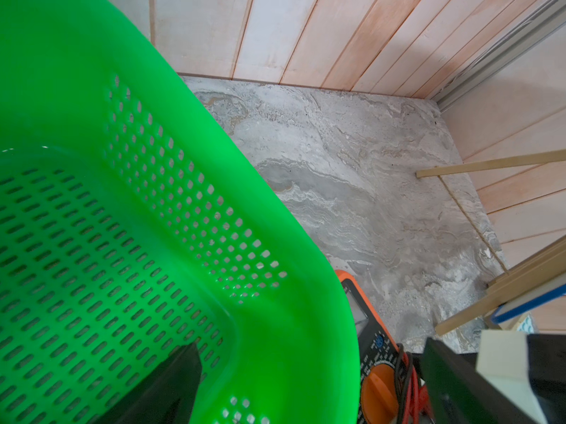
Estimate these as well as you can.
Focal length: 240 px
Input: If I nudge the multimeter seen at <379, 364> horizontally to increase its separation from the gripper, does it move right or left?
Output: right
Input: Should a planner that only sees the left half of the picture be able to grasp the multimeter seen at <379, 364>?
Output: no
